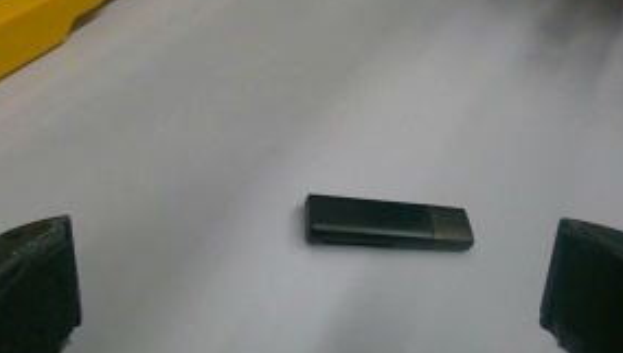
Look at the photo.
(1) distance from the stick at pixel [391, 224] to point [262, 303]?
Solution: About 0.055 m.
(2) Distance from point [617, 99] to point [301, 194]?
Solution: About 0.189 m.
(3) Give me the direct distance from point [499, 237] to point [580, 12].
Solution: About 0.208 m.
